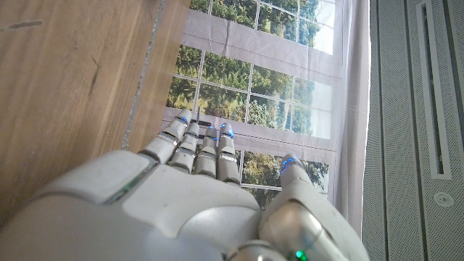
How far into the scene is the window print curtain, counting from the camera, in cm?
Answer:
69.4 cm
